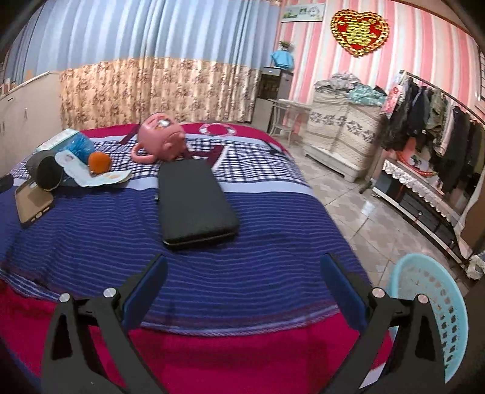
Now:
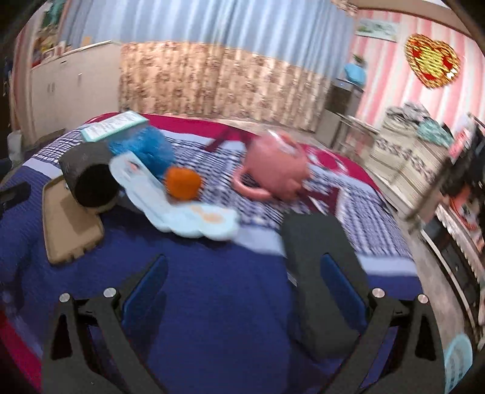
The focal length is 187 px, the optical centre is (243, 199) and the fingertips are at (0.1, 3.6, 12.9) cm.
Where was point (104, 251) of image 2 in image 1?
[53, 210]
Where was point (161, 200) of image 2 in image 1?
[86, 175]
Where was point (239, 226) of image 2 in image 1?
[132, 179]
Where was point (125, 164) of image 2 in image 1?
[64, 156]
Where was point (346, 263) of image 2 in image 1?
[201, 184]
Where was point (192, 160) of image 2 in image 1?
[109, 151]
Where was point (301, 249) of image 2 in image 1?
[165, 180]
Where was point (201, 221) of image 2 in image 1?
[107, 179]
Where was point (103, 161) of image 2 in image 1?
[51, 155]
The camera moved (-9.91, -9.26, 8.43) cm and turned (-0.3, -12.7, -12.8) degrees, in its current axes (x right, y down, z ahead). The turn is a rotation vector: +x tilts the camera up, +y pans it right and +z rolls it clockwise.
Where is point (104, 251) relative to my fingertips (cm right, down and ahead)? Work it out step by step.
Same point in image 1: (53, 210)
Lens distortion: too large to triangulate
Depth by eye ~ 13.7 cm
Right of the camera ~ -13.2 cm
Down from the camera ~ 5.0 cm
From the fingertips = (right, down, depth) - fingertips = (-13.2, 5.0, 13.7) - (0.1, 3.6, 12.9) = (-13.3, 1.4, 0.8) cm
Between the fingers? no
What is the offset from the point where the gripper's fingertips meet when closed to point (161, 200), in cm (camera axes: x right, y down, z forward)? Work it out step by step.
Same point in image 1: (86, 175)
Lens distortion: too large to triangulate
Depth by eye ~ 18.0 cm
Right of the camera ~ -8.4 cm
Down from the camera ~ 0.2 cm
From the fingertips = (right, down, depth) - fingertips = (-8.4, 0.2, 18.0) - (0.1, 3.6, 12.9) = (-8.5, -3.4, 5.1) cm
Between the fingers? no
